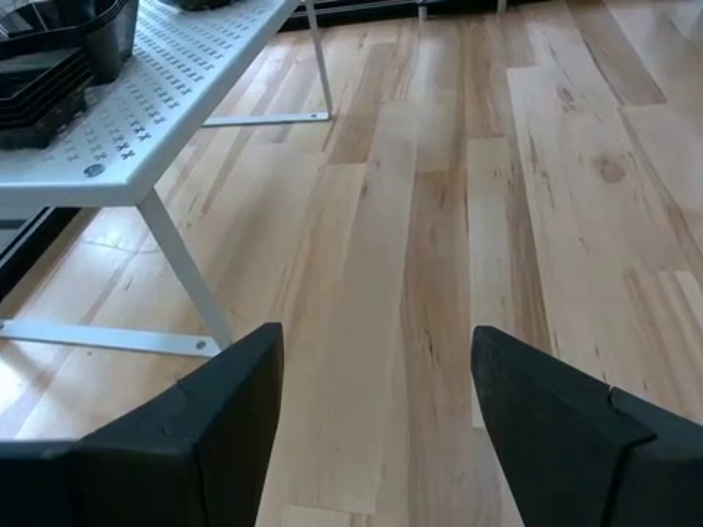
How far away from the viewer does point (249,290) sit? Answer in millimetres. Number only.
368
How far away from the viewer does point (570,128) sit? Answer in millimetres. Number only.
447
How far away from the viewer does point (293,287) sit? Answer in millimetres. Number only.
363
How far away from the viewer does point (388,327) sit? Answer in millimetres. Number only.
324
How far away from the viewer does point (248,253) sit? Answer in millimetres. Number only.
398
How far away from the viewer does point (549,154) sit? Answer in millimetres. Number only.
425
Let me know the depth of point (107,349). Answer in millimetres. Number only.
349
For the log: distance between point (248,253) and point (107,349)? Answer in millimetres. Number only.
129
